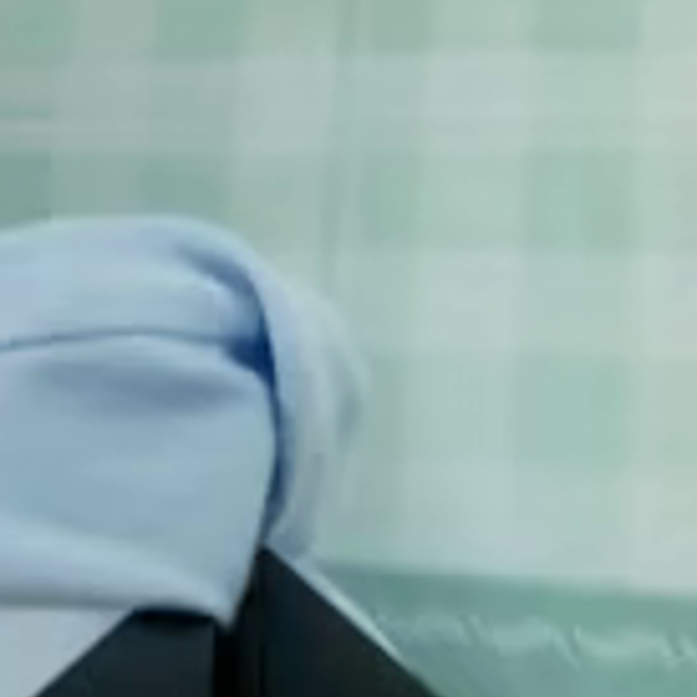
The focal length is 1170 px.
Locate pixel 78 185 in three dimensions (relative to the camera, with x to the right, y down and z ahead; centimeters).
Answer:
(-11.6, -7.0, 49.3)

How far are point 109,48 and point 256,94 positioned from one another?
0.072 metres

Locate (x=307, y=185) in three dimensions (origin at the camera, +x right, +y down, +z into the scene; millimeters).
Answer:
(-17, -66, 477)

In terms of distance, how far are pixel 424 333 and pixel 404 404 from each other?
0.029 meters

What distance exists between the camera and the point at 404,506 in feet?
1.443

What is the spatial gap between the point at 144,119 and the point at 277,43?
6.5 cm

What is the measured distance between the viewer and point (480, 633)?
424 millimetres

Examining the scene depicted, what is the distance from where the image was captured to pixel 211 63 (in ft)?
1.623

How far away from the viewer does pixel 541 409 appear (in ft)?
1.451

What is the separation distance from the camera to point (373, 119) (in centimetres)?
47.8

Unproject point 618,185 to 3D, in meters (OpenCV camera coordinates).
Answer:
(0.101, -0.062, 0.456)

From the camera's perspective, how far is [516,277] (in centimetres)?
45.7

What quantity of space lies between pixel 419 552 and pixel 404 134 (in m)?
0.166

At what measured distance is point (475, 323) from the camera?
45.5 centimetres

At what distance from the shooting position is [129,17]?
0.504m

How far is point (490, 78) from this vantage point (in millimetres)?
475

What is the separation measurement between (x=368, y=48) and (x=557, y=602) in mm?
233

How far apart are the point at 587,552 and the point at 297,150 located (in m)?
0.194
